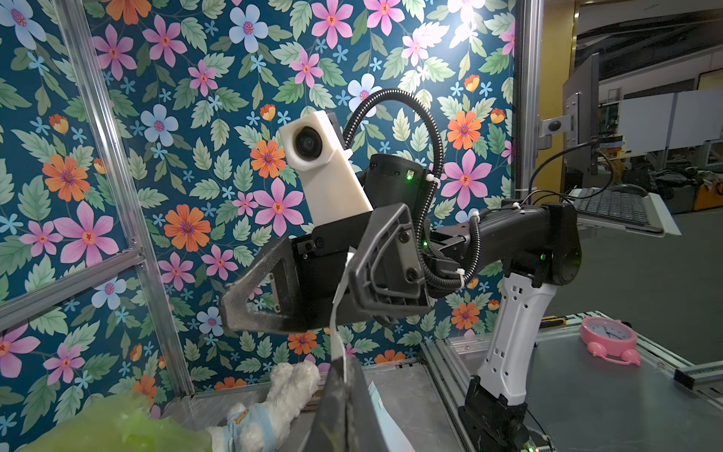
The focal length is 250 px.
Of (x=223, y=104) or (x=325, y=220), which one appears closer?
(x=325, y=220)

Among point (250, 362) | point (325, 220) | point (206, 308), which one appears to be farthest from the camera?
point (250, 362)

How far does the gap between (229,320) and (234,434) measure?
499 mm

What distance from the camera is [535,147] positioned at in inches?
25.61

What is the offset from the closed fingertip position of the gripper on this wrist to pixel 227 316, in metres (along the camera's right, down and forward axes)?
(-0.064, -0.007, 0.037)

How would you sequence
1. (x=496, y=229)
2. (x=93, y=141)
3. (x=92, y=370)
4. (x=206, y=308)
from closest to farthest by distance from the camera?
(x=496, y=229) < (x=92, y=370) < (x=93, y=141) < (x=206, y=308)

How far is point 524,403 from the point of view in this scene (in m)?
0.419

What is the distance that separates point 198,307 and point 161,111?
0.491m

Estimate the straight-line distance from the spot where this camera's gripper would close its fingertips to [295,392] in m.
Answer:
0.545

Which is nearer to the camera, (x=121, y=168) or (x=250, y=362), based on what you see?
(x=121, y=168)

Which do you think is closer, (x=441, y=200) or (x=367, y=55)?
(x=367, y=55)

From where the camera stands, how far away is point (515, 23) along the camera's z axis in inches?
24.23

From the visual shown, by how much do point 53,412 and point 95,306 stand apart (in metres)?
0.179

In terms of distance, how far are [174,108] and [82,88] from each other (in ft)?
0.583

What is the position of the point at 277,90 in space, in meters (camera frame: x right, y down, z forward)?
(-0.173, -0.312, 0.613)

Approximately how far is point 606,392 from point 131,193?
1219 mm

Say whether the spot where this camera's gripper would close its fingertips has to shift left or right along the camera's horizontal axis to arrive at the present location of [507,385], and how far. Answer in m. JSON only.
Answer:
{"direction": "right", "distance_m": 0.261}

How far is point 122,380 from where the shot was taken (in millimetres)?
590

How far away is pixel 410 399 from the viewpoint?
64.1 cm

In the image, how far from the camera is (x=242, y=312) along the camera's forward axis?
0.141 m

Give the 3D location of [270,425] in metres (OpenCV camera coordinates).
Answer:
(-0.156, 0.368, 0.503)

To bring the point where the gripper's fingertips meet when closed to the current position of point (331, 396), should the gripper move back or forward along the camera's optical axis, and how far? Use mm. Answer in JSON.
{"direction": "back", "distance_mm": 21}

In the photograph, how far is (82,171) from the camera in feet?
1.791

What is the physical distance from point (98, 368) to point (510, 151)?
109.0cm

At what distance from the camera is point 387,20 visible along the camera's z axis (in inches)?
23.43

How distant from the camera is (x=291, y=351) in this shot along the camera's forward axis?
30.48 inches

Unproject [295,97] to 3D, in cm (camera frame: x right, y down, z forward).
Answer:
(-13.2, -29.9, 61.9)
